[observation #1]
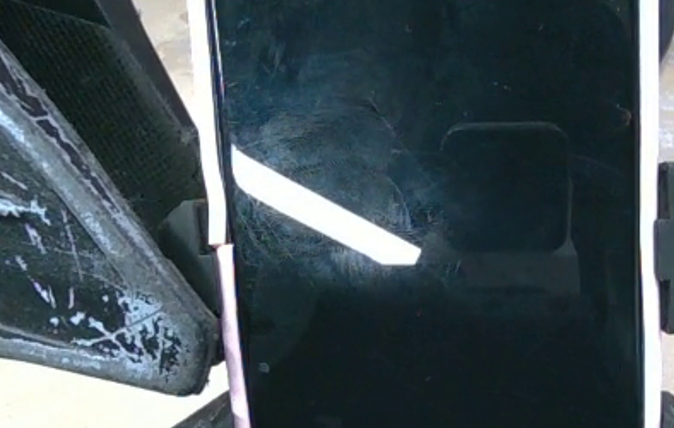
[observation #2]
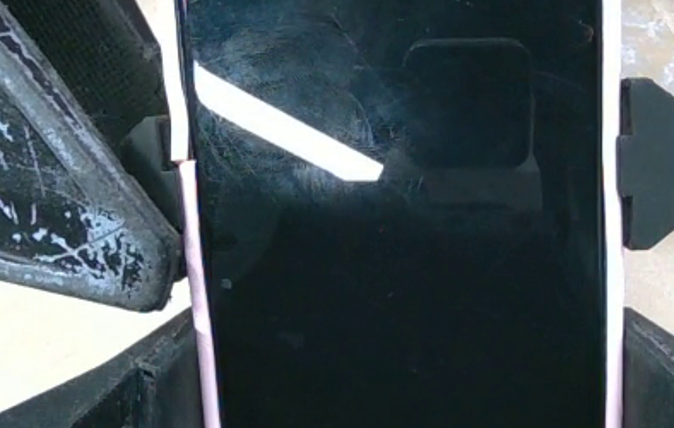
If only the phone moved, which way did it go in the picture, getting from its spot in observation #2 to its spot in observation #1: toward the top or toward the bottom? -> Toward the bottom.
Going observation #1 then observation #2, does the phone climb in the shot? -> Yes.
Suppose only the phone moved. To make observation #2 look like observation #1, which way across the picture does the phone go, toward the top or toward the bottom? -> Toward the bottom.
